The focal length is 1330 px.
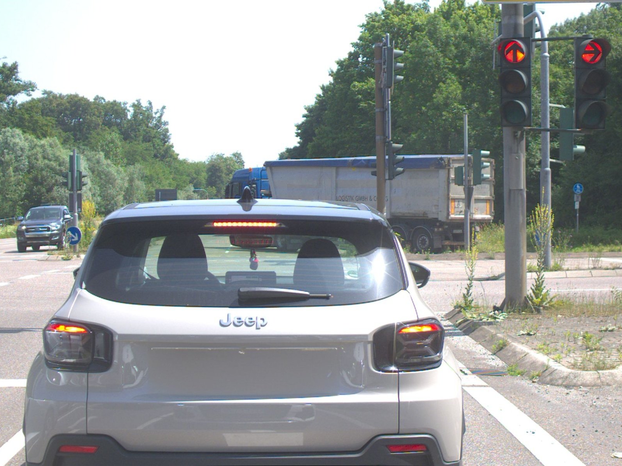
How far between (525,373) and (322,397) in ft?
24.5

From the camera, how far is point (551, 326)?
1530cm

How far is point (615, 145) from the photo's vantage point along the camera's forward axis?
67.4 m

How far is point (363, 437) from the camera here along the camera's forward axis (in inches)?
194

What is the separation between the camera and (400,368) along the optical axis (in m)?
5.01

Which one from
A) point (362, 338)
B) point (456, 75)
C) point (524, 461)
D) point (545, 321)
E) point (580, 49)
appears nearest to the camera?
point (362, 338)

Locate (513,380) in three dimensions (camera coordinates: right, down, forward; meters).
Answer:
(1.79, 1.30, 11.81)

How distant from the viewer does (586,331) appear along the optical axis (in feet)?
48.5

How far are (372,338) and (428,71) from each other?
66.7 metres

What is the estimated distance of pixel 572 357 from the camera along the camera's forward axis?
12.5 metres

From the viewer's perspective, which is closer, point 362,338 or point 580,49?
point 362,338

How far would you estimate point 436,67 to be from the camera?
69684mm

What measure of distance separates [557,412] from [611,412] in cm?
40

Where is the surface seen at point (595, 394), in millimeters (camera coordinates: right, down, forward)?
(2318, 1308, 10867)

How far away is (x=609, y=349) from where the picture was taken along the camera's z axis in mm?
12754

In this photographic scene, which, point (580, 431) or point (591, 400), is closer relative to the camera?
point (580, 431)

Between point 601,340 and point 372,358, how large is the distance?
27.2 ft

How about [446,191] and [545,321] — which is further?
[446,191]

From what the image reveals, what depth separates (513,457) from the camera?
26.9 feet

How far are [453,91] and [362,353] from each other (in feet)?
211

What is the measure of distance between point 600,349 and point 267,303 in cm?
628

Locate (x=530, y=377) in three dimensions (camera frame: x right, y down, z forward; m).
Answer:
(1.99, 1.30, 12.13)

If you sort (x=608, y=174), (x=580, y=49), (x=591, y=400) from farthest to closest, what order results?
(x=580, y=49)
(x=608, y=174)
(x=591, y=400)
